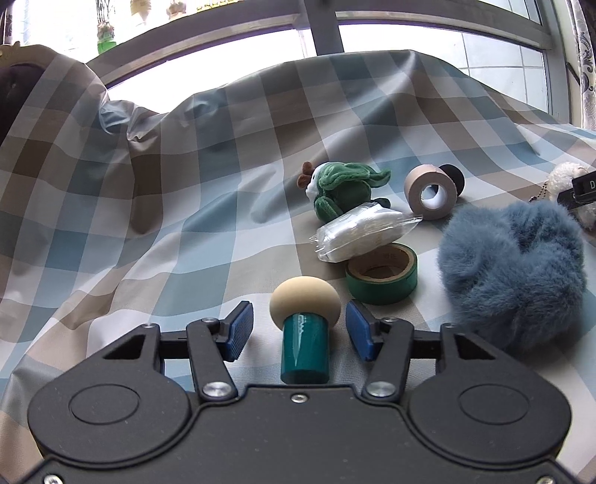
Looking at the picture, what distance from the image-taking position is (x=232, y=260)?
25.0 centimetres

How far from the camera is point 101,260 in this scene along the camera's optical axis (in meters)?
0.311

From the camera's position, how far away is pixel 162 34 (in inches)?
18.32

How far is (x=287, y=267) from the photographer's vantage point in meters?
0.219

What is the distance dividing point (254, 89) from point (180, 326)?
0.384m

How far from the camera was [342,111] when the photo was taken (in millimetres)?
395

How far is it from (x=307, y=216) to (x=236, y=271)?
0.102 meters

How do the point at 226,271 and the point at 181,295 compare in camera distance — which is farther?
the point at 226,271

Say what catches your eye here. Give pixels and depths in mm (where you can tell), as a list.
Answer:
- checked cloth [148, 223]: 360 mm
- green plush toy [342, 188]: 239 mm
- fluffy blue scrunchie [512, 276]: 99 mm
- mushroom-shaped puff [305, 319]: 125 mm
- clear-wrapped white packet [363, 232]
- green tape roll [381, 273]

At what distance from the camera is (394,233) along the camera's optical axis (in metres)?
0.164

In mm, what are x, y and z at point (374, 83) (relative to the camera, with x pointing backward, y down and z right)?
(-407, -272, 125)

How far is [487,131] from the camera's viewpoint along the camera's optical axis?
1.196ft

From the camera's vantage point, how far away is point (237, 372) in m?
0.135

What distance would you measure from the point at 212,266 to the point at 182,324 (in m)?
0.077

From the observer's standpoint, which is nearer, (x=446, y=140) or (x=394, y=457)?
(x=394, y=457)

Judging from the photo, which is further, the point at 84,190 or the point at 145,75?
the point at 145,75

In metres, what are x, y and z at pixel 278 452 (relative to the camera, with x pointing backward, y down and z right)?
(-0.041, 0.040, -0.004)

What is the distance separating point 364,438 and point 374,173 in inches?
9.18
